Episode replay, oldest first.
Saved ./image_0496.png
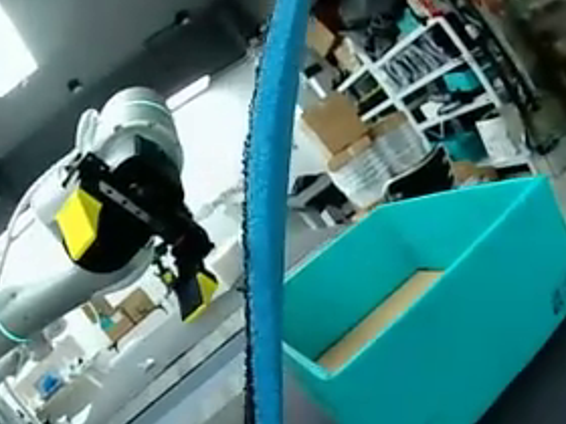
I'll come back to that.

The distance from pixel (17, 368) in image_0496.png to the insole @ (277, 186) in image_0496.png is 1.99 m.
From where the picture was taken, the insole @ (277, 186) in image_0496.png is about 0.08 m away.
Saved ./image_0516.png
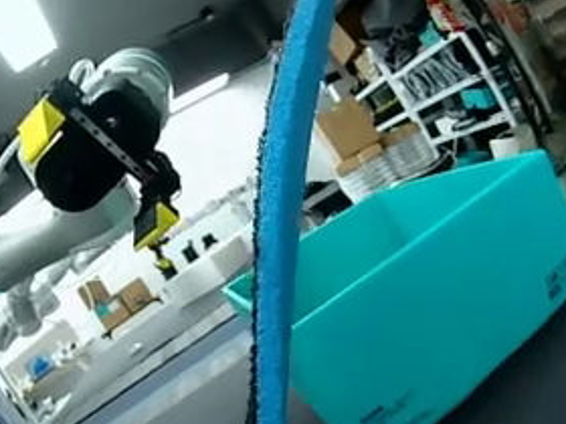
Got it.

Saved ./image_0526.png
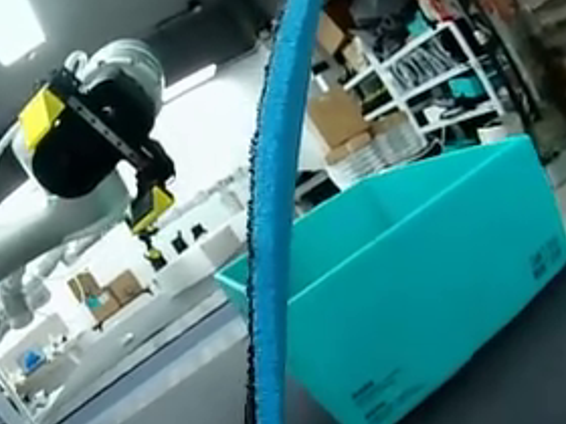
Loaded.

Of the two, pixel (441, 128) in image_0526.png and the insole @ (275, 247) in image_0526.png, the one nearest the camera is the insole @ (275, 247) in image_0526.png.
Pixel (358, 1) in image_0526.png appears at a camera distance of 3.28 m.
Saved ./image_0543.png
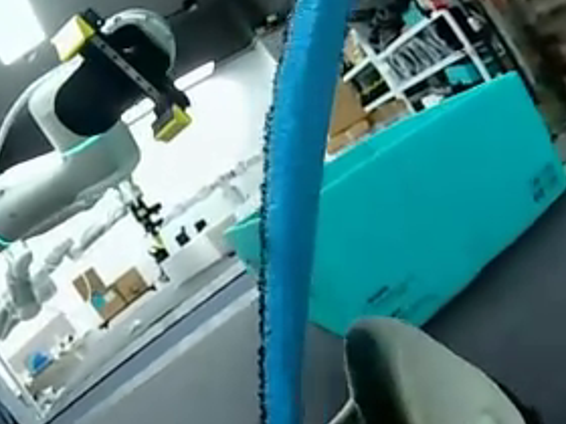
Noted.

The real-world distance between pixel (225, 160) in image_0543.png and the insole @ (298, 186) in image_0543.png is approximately 4.83 m.
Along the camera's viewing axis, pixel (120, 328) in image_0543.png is 2.01 m out.
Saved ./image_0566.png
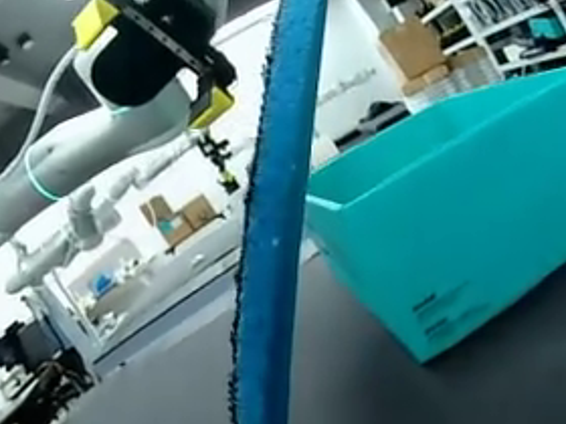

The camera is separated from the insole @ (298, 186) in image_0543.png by 0.07 m.
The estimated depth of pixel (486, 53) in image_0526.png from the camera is 2.74 m.
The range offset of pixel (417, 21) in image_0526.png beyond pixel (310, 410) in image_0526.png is 2.68 m.
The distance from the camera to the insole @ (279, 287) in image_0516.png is 0.08 m.
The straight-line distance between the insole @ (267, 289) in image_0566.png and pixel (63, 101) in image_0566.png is 5.24 m.
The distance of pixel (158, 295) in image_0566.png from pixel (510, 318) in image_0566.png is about 1.41 m.
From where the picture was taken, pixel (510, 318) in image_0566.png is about 0.29 m away.
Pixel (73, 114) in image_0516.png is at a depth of 0.29 m.
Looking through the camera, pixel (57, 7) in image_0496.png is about 2.99 m away.
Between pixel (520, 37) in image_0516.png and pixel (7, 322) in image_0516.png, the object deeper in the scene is pixel (520, 37) in image_0516.png.
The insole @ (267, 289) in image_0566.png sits 0.08 m from the camera.
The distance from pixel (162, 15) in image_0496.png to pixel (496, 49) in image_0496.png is 3.46 m.
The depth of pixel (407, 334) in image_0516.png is 0.29 m.
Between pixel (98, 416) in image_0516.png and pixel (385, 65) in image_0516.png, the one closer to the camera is pixel (98, 416) in image_0516.png.
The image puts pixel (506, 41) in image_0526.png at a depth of 2.60 m.
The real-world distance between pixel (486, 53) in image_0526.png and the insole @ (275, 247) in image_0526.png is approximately 3.28 m.
